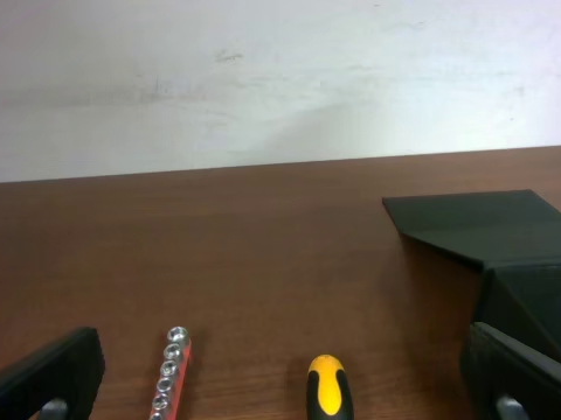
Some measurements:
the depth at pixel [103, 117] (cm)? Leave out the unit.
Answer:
55.6
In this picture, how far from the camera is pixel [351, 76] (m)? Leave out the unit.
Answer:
0.554
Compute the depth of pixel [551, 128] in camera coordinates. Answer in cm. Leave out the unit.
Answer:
61.4
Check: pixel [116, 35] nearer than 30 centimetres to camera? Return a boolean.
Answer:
False
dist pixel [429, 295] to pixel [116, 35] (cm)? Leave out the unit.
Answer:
50.2
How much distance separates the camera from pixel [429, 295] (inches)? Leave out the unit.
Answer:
13.6
